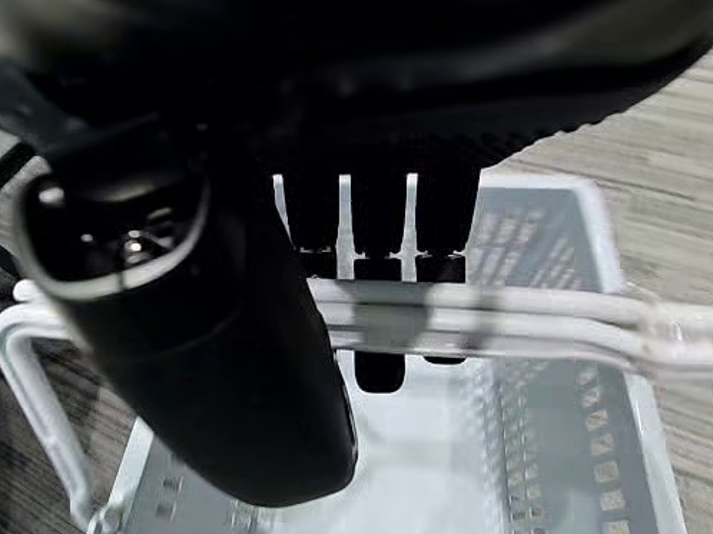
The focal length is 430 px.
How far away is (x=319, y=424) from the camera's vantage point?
72mm

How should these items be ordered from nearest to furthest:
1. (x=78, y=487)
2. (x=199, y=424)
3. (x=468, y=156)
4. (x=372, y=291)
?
(x=199, y=424) → (x=468, y=156) → (x=372, y=291) → (x=78, y=487)

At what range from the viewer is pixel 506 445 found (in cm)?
36.9

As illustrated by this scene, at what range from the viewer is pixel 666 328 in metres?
0.102

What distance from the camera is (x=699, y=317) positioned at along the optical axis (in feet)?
0.342

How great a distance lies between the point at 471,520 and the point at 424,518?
0.040 meters

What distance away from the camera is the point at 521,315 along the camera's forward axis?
96mm

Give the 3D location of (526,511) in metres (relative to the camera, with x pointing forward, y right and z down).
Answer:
(0.317, 0.130, 0.187)

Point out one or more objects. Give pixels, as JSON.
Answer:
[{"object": "basket", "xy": [560, 524]}]

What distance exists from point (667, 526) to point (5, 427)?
0.900 meters

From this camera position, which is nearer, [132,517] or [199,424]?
[199,424]

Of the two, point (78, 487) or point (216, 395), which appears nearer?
point (216, 395)

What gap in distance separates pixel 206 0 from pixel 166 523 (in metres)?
0.270

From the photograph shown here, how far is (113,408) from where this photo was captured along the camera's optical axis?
690 millimetres

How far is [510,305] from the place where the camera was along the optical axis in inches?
3.84

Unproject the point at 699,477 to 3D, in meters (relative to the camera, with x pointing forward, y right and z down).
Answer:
(0.564, 0.461, 0.283)

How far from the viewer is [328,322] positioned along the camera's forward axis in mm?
105

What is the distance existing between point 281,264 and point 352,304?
0.147 ft
